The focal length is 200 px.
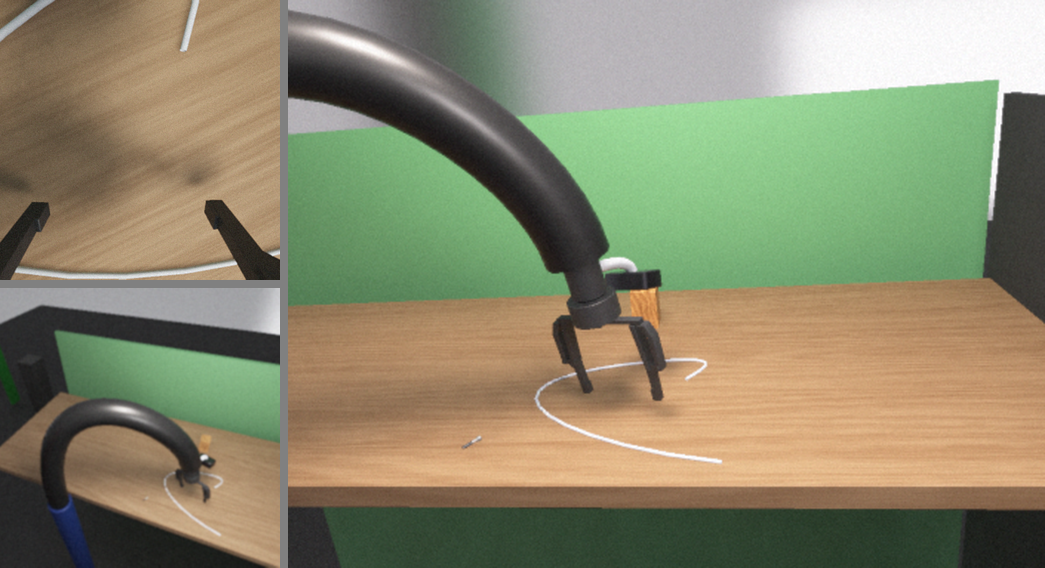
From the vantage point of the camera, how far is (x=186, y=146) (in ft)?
0.475

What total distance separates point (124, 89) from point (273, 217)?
160 millimetres

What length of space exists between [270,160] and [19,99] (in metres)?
0.182

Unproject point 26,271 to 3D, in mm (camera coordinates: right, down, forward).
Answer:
(-80, 93, 139)

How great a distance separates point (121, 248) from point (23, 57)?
14.7 centimetres

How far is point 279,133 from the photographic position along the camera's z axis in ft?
0.510

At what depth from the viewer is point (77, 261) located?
14.9cm

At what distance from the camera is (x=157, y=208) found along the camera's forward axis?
15.1 centimetres

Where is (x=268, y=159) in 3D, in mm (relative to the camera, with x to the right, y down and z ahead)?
(98, 15, 159)

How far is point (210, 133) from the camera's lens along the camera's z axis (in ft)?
0.479

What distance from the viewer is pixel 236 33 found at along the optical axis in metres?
0.134

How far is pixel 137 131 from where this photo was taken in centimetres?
13.6

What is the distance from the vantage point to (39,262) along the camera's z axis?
0.472 ft

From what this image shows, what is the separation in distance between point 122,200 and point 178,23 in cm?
12.4

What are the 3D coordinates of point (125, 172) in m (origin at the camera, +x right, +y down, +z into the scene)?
(-0.010, 0.023, 0.141)

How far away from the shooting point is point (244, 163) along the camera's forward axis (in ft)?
0.512
